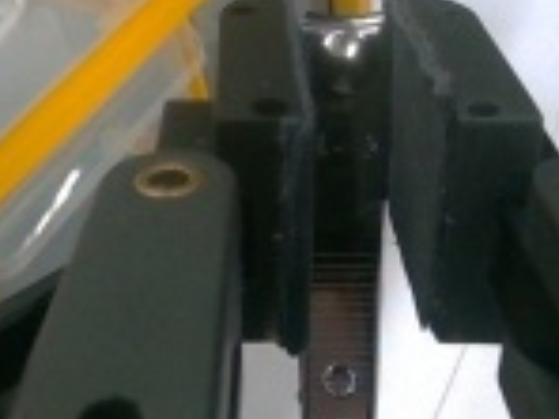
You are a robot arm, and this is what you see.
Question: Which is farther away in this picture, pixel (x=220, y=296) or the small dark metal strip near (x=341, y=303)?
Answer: The small dark metal strip near (x=341, y=303)

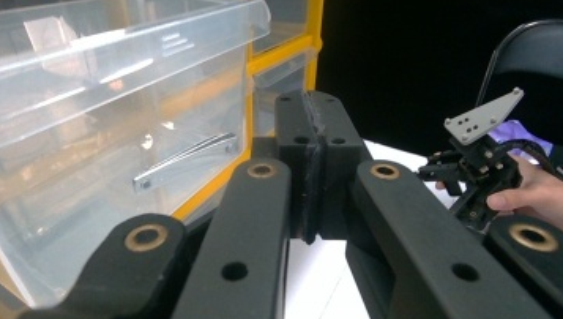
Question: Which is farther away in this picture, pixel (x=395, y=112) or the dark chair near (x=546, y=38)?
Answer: Pixel (x=395, y=112)

